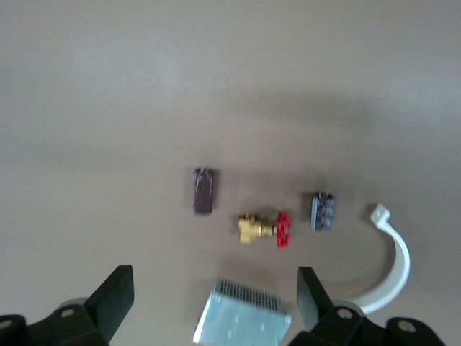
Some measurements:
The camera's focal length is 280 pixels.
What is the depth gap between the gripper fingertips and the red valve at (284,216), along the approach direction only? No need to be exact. 22 cm
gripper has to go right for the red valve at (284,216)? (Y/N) Y
